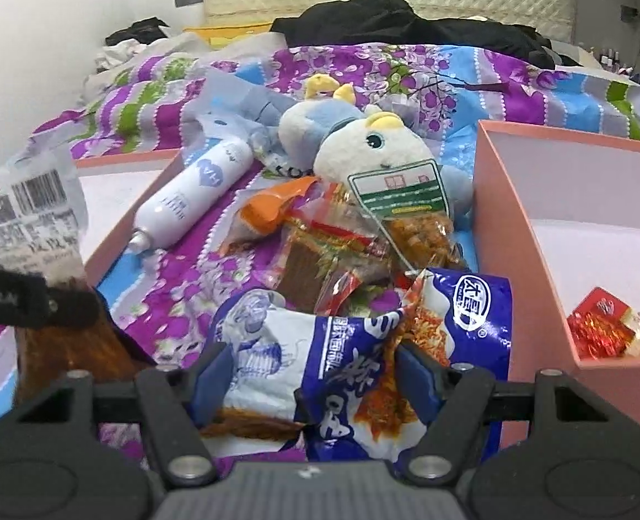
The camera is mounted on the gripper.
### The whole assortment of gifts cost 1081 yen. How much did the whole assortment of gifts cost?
1081 yen

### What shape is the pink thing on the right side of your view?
It is a rectangular, open-topped box.

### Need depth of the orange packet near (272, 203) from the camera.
39.5 centimeters

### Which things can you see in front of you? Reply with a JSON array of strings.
["white bottle", "plush toys", "snack packets", "orange packet", "pink boxes", "red wrapped items", "patterned bedspread", "black clothing"]

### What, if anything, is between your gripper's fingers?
A blue-and-white snack packet is between the gripper's fingers.

